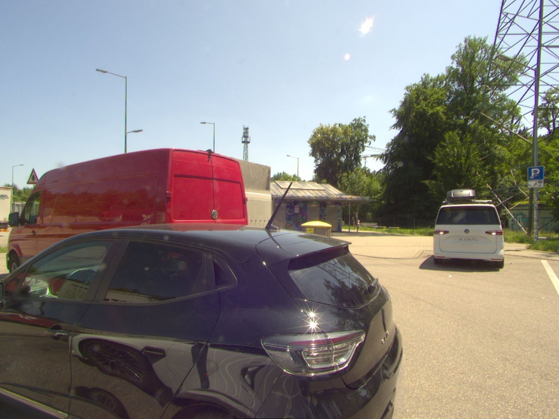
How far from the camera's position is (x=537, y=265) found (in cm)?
1106

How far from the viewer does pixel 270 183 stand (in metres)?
9.69

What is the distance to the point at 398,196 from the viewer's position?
58705mm

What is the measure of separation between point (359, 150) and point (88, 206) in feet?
211

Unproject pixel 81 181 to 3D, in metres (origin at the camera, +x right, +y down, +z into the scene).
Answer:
(-3.68, -0.50, 6.31)

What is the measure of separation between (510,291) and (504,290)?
0.36 ft

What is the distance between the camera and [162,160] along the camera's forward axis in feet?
16.5

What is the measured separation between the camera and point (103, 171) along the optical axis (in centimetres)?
589

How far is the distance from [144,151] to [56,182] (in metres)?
3.02

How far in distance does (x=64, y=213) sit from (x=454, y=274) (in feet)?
30.3

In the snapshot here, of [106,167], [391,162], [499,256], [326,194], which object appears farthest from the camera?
[391,162]

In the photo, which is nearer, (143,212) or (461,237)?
(143,212)

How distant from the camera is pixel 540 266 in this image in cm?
1078

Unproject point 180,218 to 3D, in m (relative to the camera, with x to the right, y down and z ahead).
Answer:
(-1.45, 0.12, 5.00)

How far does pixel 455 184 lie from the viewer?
31.5 meters

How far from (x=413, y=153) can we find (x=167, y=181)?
50.0 m

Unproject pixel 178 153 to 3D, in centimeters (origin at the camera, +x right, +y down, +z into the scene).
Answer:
(-150, -80, 509)

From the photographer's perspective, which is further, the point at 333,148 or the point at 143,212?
the point at 333,148

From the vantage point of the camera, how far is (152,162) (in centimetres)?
513

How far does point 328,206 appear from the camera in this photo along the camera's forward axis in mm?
30326

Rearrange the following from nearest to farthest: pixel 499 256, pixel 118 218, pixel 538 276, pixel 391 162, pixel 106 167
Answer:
pixel 118 218, pixel 106 167, pixel 538 276, pixel 499 256, pixel 391 162

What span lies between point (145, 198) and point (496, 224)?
30.9 ft

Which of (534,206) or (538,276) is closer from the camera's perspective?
(538,276)
